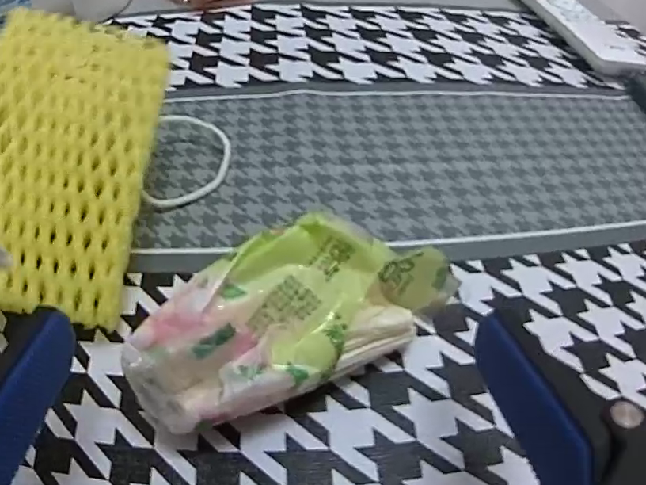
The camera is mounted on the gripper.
Q: Would a gripper moving from the remote to the green tissue packet at (280, 330) need to go leftward in the frame?
A: yes
Q: Does the green tissue packet at (280, 330) fail to be nearer the lens than the remote?
A: no
Q: If the green tissue packet at (280, 330) were perfectly sharp in this shot, would any blur on the remote come from it being behind the focus or in front of the focus?
A: behind the focus
Q: To set a block down between the remote and the green tissue packet at (280, 330) in the image, which side of the remote should it go on, right or left?
A: left
